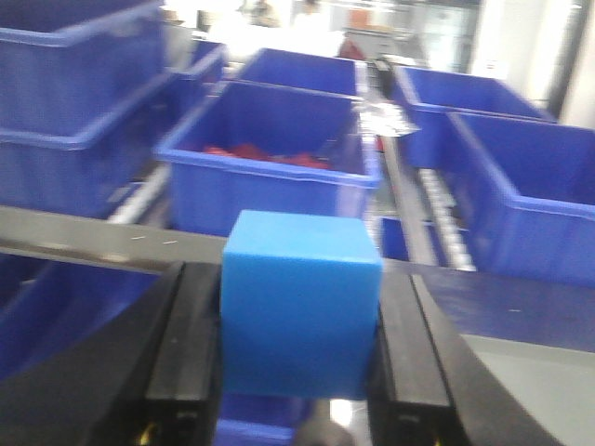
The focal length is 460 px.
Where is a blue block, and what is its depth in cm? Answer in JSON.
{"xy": [302, 274], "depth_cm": 9.5}
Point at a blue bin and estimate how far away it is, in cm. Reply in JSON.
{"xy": [288, 121], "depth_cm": 115.8}
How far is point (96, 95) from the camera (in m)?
0.80
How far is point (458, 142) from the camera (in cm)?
100.4
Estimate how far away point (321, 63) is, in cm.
158.1
